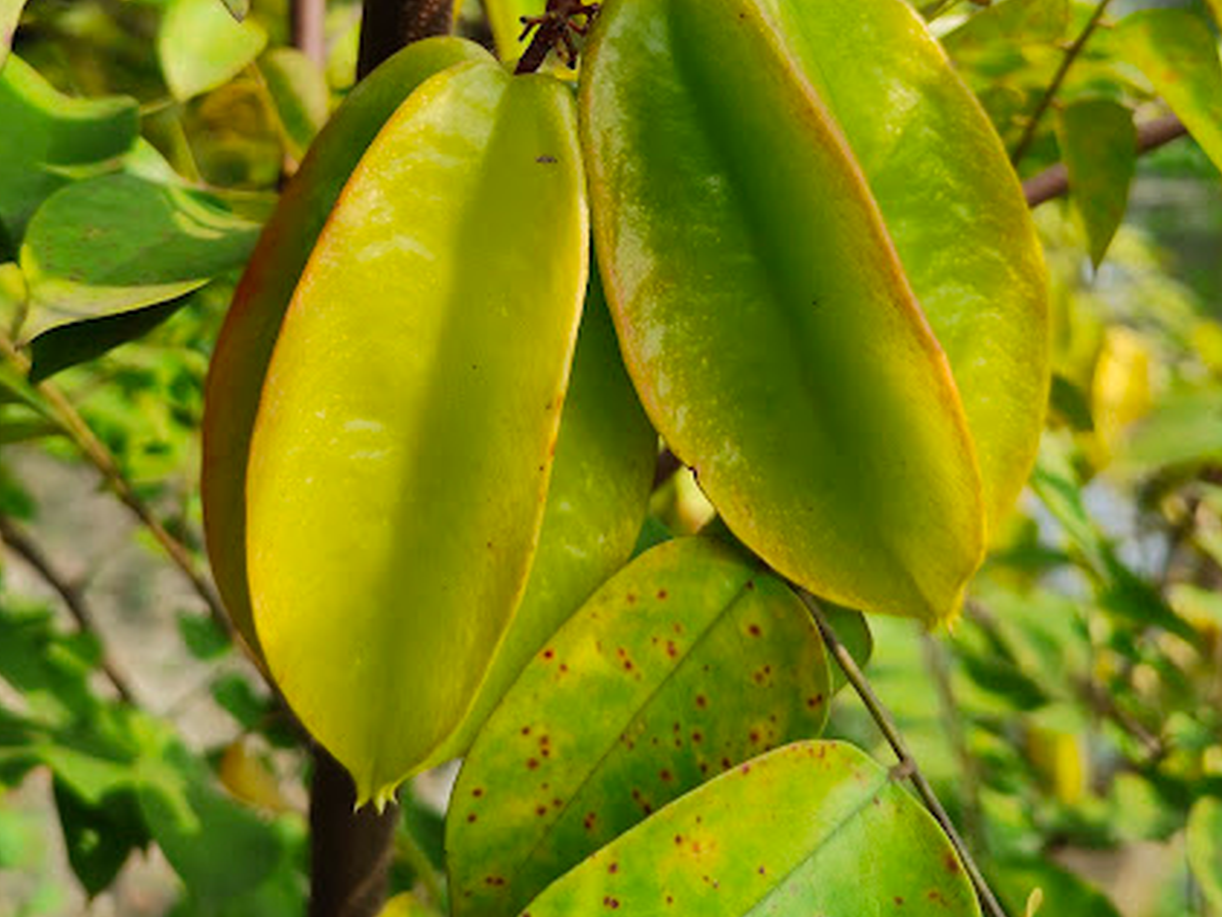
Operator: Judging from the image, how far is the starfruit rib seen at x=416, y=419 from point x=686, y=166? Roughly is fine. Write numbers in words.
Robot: five centimetres
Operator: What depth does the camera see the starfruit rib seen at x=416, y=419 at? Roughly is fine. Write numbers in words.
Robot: thirty-two centimetres
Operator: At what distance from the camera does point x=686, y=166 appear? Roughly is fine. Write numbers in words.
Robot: thirty-three centimetres
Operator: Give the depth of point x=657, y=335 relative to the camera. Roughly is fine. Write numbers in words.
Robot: thirty-two centimetres
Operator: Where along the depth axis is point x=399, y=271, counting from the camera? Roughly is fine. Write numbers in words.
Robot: thirty-two centimetres
